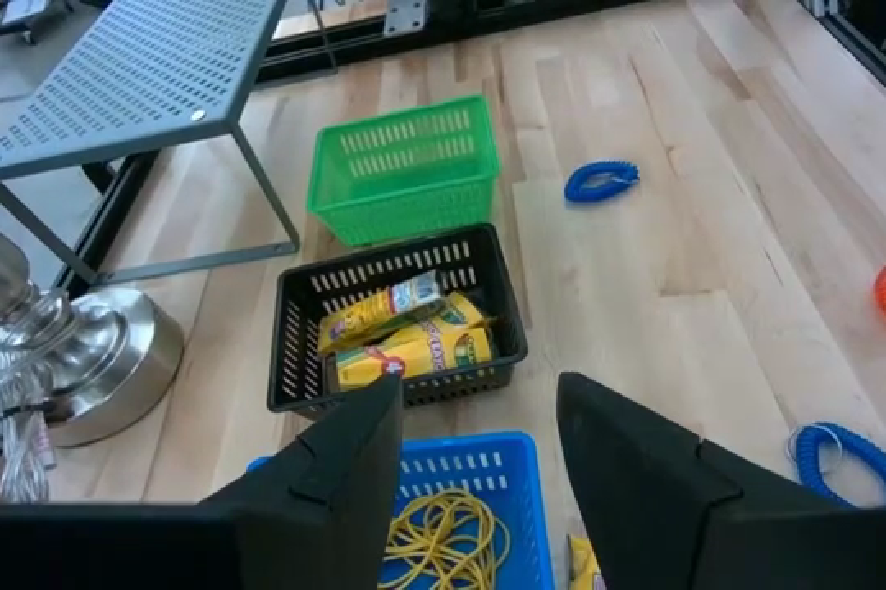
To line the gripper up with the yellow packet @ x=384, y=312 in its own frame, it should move 4.5 cm to the left and 7.5 cm down.
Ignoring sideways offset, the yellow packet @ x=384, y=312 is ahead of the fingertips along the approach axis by 23.8 cm.
